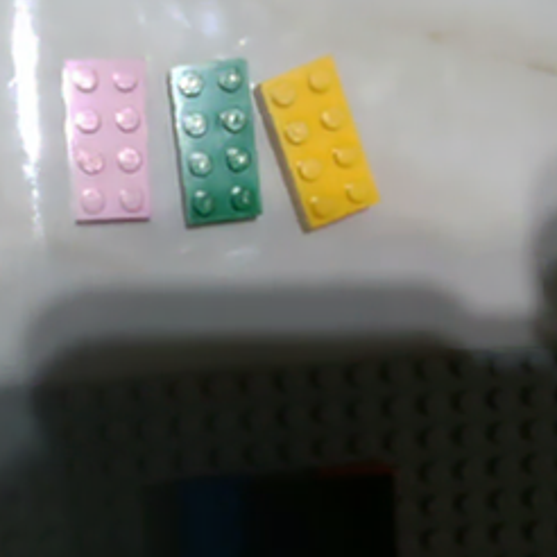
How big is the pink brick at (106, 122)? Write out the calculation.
Physical size ≈ 3.3 cm
Endpoints: (104, 61), (110, 221)
Size in pixels = √((110 - 104)² + (221 - 61)²) = 160 px
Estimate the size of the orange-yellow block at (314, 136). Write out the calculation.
Physical size ≈ 3.2 cm
Endpoints: (292, 70), (342, 216)
Size in pixels = √((342 - 292)² + (216 - 70)²) = 154 px
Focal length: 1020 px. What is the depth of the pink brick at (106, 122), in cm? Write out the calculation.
Distance = focal length × physical size / size in pixels = 1020 × 3.3 / 160 = 21.0 cm
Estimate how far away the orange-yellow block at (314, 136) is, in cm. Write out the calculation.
Distance = focal length × physical size / size in pixels = 1020 × 3.2 / 154 = 21.2 cm
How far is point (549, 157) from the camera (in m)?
0.227
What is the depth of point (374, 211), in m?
0.226
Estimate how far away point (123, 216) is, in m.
0.214
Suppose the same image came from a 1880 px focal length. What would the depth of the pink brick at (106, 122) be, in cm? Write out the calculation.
Distance = focal length × physical size / size in pixels = 1880 × 3.3 / 160 = 38.8 cm
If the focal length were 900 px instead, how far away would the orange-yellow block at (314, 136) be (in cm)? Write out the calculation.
Distance = focal length × physical size / size in pixels = 900 × 3.2 / 154 = 18.7 cm
